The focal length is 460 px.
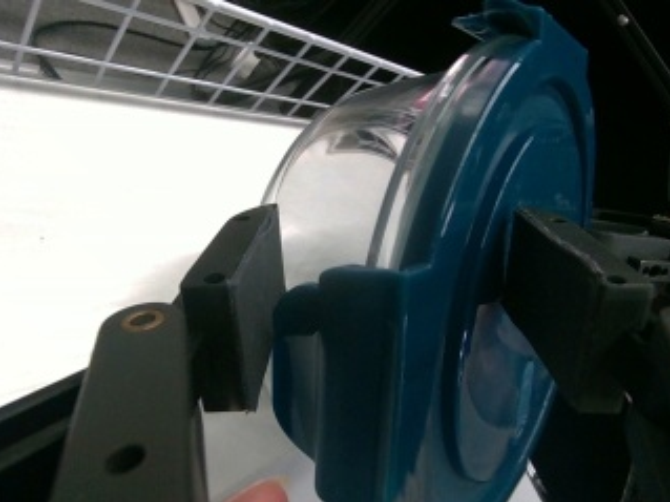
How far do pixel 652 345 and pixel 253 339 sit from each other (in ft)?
0.219

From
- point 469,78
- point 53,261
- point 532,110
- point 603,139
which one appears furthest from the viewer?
point 603,139

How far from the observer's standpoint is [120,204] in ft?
0.563

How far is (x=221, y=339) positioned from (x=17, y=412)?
0.028 meters

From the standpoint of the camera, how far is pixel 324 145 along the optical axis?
5.96 inches

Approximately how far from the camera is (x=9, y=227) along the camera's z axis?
149 mm

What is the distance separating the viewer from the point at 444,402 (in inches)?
3.93

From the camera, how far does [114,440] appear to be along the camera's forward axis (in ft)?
0.173

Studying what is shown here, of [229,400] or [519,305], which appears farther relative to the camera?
[519,305]

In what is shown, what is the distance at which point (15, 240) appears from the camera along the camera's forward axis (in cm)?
14.8

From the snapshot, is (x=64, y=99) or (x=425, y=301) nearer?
(x=425, y=301)

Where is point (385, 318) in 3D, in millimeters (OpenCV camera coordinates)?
(9, 12, 78)

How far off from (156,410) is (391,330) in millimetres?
38

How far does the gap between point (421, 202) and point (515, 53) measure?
0.146 feet

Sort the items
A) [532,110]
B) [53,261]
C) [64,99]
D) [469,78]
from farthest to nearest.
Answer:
[64,99] > [53,261] > [532,110] > [469,78]

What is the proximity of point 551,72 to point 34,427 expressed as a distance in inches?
5.28

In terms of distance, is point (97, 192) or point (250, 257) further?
point (97, 192)

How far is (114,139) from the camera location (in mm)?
180

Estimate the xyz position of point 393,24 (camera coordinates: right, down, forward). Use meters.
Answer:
(0.183, -0.698, 1.391)

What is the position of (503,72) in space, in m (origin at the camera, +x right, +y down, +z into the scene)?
(0.036, -0.038, 0.095)

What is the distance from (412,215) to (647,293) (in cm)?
4.2

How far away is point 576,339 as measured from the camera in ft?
0.260

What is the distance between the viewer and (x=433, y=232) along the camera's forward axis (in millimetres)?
85
